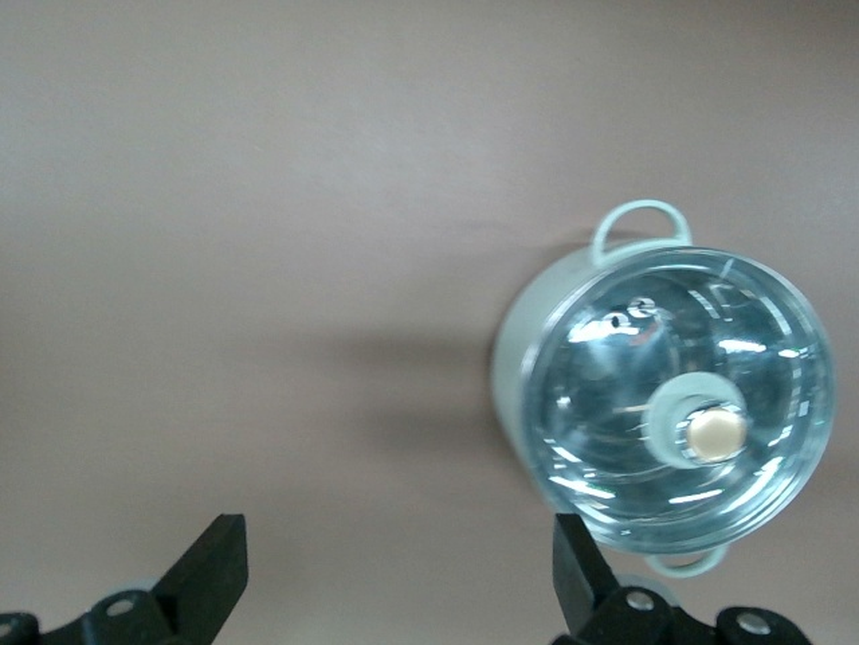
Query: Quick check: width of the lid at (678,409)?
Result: 235 millimeters.
